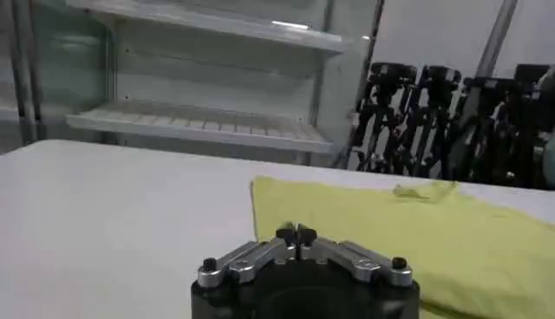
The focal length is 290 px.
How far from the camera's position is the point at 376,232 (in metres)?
0.38

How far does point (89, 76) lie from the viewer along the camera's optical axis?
107.7cm

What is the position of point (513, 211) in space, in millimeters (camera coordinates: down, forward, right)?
(90, 529, 439)

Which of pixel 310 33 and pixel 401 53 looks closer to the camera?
pixel 310 33

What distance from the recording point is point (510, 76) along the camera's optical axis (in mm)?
1732

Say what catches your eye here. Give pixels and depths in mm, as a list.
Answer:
- shelf [286, 29]: 927 mm

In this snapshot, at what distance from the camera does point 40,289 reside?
0.22 m

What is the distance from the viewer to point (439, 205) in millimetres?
497

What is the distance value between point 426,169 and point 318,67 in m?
0.71

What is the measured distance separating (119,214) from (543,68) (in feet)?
7.25

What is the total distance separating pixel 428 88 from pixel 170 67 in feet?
3.78

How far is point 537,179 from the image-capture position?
124.7 cm

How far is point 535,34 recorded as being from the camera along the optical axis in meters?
1.67

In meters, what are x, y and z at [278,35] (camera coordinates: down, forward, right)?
(-0.417, 0.930, 0.001)

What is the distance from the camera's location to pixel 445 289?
0.915 ft

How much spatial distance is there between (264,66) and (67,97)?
761 mm

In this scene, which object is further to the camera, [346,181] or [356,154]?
[356,154]
